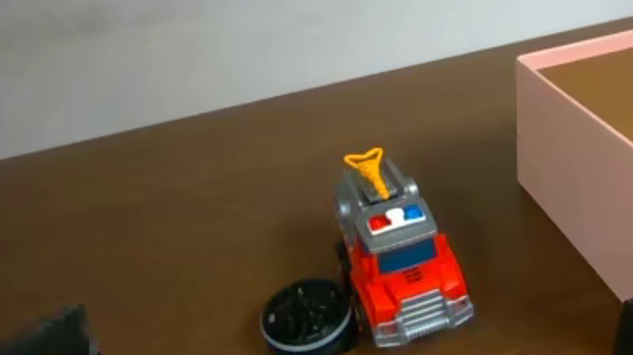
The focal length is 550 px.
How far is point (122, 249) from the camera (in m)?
0.42
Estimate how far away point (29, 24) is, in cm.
54.7
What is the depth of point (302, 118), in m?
0.57
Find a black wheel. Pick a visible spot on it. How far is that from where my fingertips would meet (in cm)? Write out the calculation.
Where the fingertips would meet: at (354, 331), depth ~ 9.5 cm
Black wheel: at (308, 318), depth ~ 30.5 cm
Ahead = object depth - fingertip depth = 30.5 - 9.5 = 21.0 cm
Right of the fingertips ~ -2.8 cm
Down from the fingertips ~ 6.7 cm
Total distance = sqrt(ahead**2 + right**2 + down**2) = sqrt(21.0**2 + (-2.8)**2 + 6.7**2) = 22.2 cm
